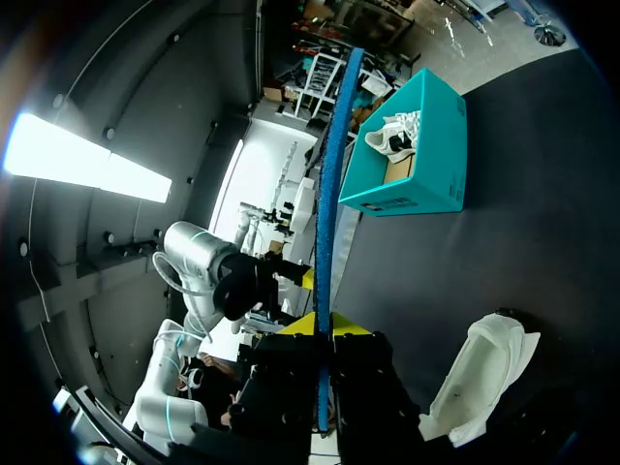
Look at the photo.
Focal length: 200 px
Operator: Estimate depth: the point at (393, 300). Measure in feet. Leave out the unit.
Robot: 1.5
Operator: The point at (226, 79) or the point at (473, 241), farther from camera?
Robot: point at (226, 79)
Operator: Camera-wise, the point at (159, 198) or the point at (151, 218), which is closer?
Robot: point at (159, 198)
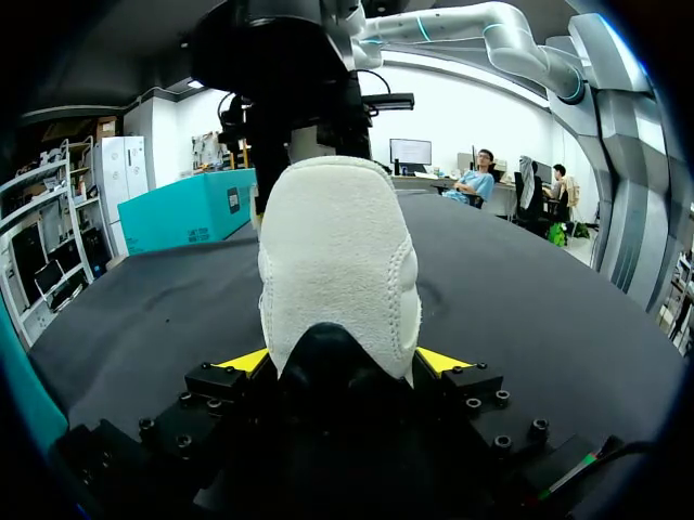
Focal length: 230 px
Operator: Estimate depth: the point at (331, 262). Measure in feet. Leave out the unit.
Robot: 0.3
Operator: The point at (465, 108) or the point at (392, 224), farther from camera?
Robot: point at (465, 108)
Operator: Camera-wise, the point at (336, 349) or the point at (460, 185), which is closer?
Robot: point at (336, 349)
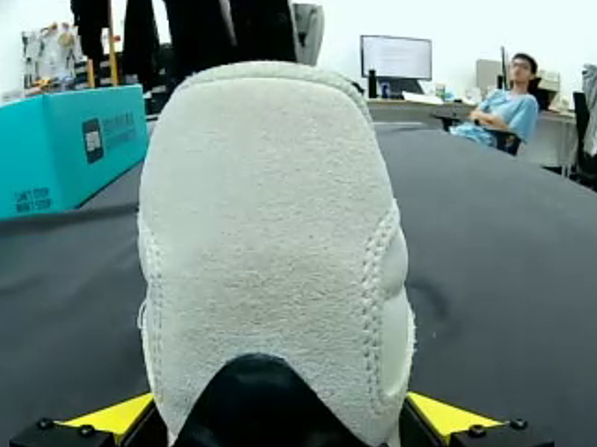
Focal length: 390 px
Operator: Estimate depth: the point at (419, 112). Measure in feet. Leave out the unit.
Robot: 8.7
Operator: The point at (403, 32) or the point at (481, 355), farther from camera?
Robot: point at (403, 32)
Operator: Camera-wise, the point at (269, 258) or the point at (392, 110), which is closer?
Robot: point at (269, 258)
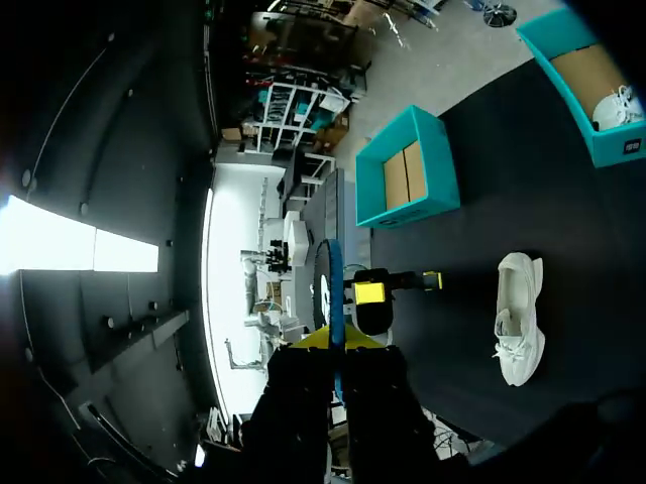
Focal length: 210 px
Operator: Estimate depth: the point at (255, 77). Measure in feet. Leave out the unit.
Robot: 7.2
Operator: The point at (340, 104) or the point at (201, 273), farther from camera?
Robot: point at (201, 273)
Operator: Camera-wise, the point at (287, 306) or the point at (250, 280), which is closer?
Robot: point at (250, 280)
